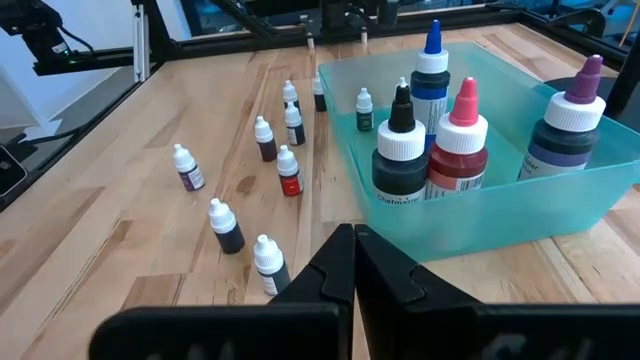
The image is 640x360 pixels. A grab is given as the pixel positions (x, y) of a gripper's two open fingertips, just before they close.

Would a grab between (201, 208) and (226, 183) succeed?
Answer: No

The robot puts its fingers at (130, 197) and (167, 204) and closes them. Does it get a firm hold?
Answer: No

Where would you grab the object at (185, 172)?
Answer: [[170, 183], [211, 167]]

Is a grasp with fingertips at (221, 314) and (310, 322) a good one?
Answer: No

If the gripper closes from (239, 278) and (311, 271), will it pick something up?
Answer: Yes

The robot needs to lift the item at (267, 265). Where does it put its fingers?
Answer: [[246, 287], [302, 265]]

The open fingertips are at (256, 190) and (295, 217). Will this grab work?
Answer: No

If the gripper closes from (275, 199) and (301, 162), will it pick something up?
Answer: Yes

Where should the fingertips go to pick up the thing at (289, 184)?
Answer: [[269, 184], [312, 175]]

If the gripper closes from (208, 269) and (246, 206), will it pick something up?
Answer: Yes

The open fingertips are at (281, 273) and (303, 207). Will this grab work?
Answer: No

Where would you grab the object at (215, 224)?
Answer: [[204, 245], [254, 224]]

